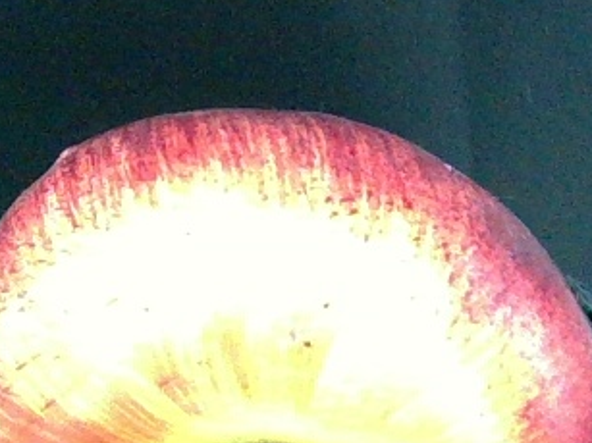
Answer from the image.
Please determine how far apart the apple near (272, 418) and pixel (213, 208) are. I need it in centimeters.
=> 1.9
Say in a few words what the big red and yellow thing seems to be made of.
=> fruit flesh and skin
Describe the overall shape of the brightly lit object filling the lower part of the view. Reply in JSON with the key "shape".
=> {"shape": "rounded"}
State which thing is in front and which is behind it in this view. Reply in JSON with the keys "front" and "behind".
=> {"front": "apple", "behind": "dark backdrop"}
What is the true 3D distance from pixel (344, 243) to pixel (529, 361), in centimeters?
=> 2.0
